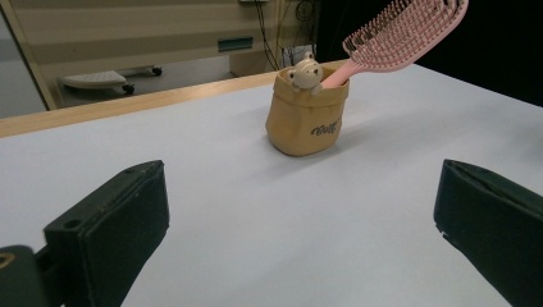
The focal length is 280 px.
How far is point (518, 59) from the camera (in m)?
1.020
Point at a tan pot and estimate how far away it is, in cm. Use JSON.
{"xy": [304, 117], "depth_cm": 27.4}
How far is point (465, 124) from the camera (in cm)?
39.6
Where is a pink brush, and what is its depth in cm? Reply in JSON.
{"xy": [415, 22], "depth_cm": 27.7}
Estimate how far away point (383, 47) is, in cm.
28.0
